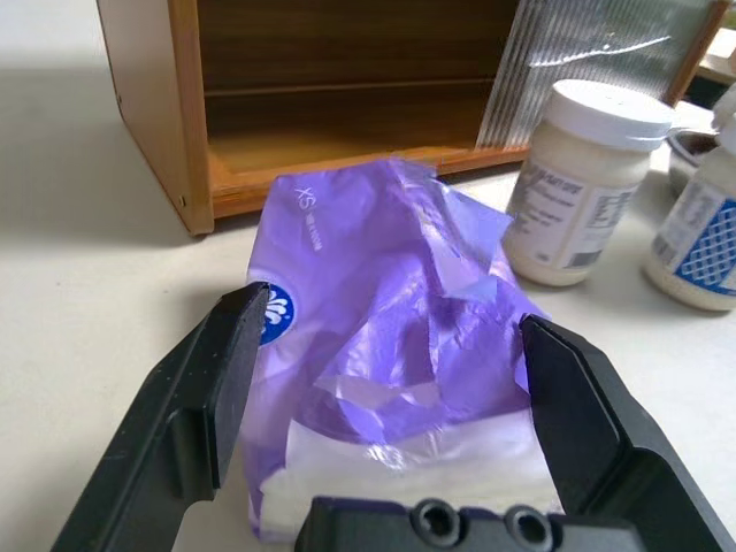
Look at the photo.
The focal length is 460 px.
### Judging from the image, how far is the purple box at pixel (391,312) from point (385,373)?
0.6 in

### Judging from the image, how far is point (254,400) from point (481,215)?
3.6 in

### Judging from the image, how far is point (179,392) from point (140,320)?
5.0 in

### Judging from the image, how far is point (723,301) from point (106,385)?
11.3 in

### Looking at this photo, what's the depth of the purple box at pixel (391,312)?
4.1 in

